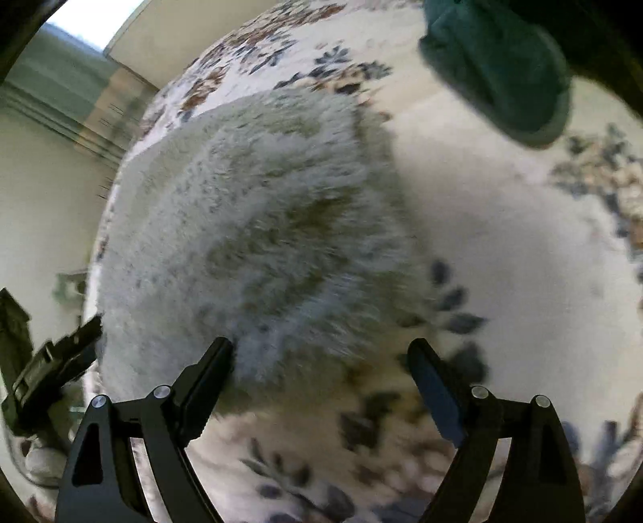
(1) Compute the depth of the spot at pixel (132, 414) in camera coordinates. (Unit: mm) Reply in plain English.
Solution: About 55 millimeters from the camera.
